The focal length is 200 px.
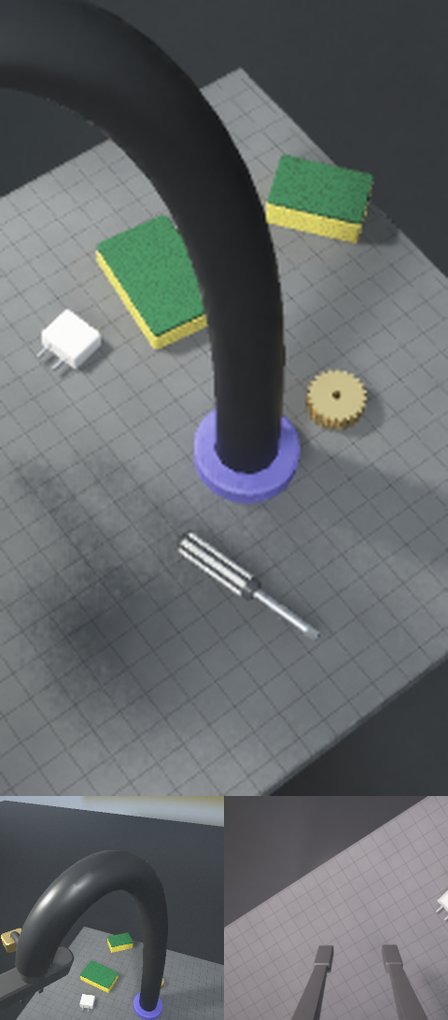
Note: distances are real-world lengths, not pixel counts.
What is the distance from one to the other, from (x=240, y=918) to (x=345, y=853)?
0.23m

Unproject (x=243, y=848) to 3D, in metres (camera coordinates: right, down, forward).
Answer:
(-0.509, -0.326, 1.132)

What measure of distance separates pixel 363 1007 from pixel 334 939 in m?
0.13

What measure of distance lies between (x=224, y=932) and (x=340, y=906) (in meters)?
0.23

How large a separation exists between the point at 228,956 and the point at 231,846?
946mm

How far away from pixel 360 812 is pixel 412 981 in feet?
3.05

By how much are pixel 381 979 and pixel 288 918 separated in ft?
0.66

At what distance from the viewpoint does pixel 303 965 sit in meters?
0.37

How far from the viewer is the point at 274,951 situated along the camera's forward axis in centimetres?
37.7

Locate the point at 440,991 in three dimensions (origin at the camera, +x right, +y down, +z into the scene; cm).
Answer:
(18.1, 14.5, 33.1)

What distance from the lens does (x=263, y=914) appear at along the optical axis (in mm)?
378

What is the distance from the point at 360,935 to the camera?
35.0 centimetres

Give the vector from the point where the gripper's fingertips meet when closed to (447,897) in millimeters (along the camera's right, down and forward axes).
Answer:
(166, -45, 178)

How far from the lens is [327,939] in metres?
0.36

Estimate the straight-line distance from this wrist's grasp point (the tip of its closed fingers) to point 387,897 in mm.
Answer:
230

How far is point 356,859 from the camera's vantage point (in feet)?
1.14

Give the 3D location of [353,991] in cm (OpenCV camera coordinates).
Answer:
(3.2, 15.1, 35.5)

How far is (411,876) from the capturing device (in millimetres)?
334

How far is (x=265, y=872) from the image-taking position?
1.12 m

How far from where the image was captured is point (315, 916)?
1.189 feet
